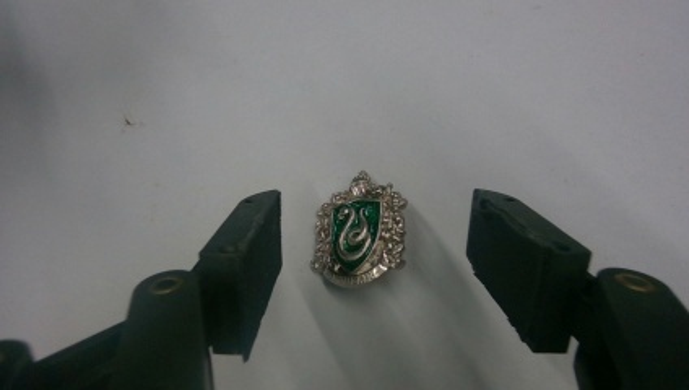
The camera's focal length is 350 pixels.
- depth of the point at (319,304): 12 cm.
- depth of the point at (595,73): 14 cm.
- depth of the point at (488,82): 14 cm.
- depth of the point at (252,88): 16 cm.
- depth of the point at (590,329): 6 cm.
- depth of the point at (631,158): 12 cm.
